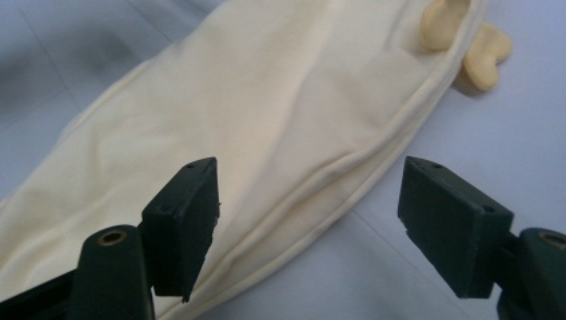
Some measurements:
Which one is deeper in the image, the point at <155, 200> or the point at <78, 231>?
Options: the point at <78, 231> | the point at <155, 200>
the point at <78, 231>

The point at <509, 88> vs the point at <98, 42>: is the first one farther from the camera?
Options: Yes | No
No

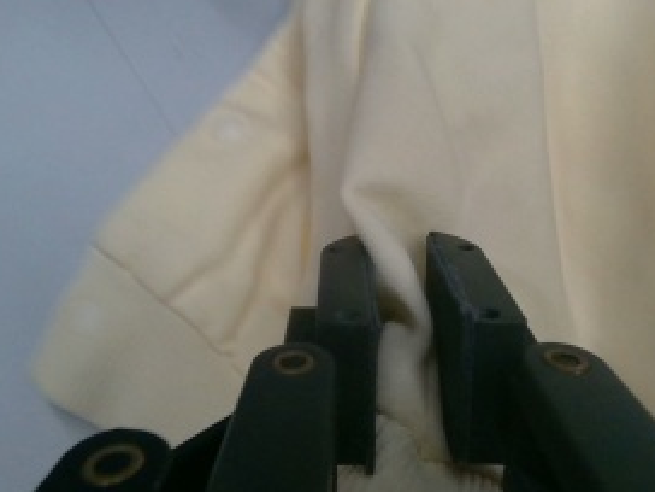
Which one is deeper in the image, the point at <478, 249> or the garment at pixel <514, 116>?
Options: the point at <478, 249> | the garment at pixel <514, 116>
the garment at pixel <514, 116>

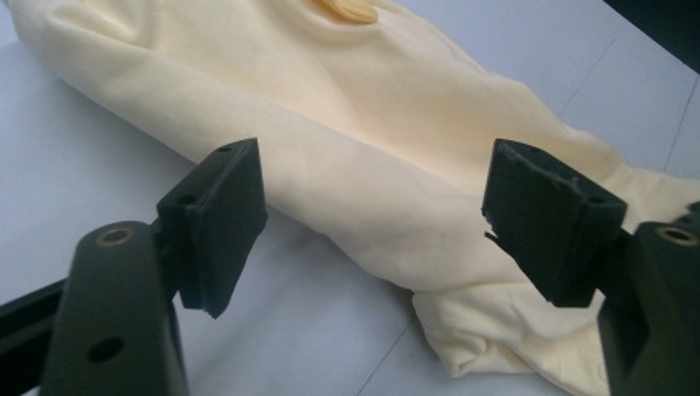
Which one is deeper in the image, the point at <481, 360> or the point at <200, 266>?
Options: the point at <481, 360> | the point at <200, 266>
the point at <481, 360>

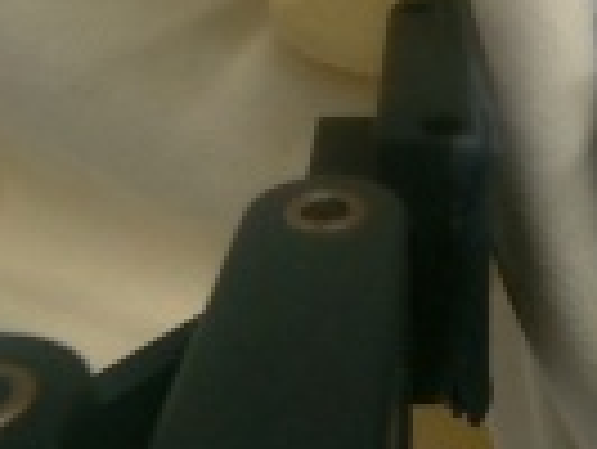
Which one is deeper in the image, the point at <258, 105> or the point at <581, 226>?
Options: the point at <581, 226> | the point at <258, 105>
the point at <258, 105>

